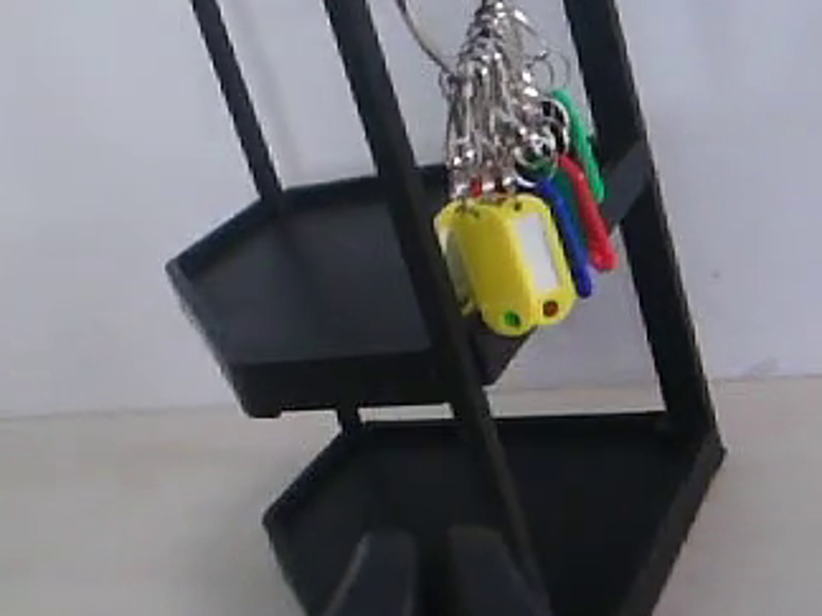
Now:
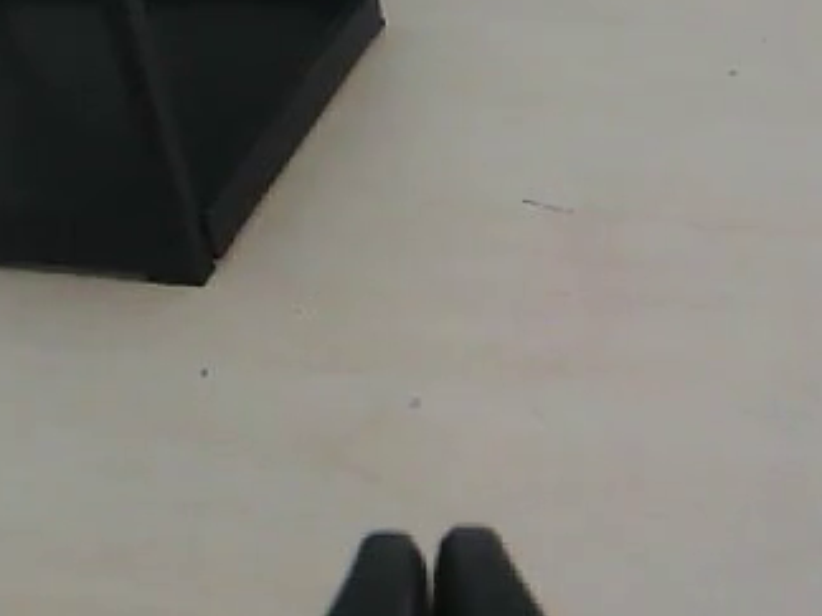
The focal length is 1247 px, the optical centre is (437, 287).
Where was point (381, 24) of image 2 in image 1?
[723, 453]
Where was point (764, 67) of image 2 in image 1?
out of view
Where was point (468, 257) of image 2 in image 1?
out of view
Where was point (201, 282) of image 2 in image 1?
out of view
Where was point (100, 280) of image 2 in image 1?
out of view
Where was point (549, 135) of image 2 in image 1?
out of view
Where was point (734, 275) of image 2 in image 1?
out of view
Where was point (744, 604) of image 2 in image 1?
out of view
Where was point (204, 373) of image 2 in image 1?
out of view
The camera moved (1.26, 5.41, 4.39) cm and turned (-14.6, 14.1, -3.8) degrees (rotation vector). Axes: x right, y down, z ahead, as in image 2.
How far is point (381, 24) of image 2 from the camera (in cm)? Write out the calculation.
Match in image 1: (723, 453)
Lens distortion: small
Without the rotation = (723, 453) rotated by (14.6, -14.1, 3.8) degrees = (409, 140)
Disparity in y = 140 - 24 = 116 px
Pixels from centre = 140 - 287 = -147 px
Depth = (focal length * move down - pixels from centre * move ahead) / disparity = (1247 * 5.41 - (-147) * 4.39) / 116 = (6746.27 - (-645.33)) / 116 = 7391.6 / 116 = 63.7 cm
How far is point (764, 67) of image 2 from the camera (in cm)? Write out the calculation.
Match in image 1: out of view, so can't triangulate
Depth by eye ≈ 55.7 cm
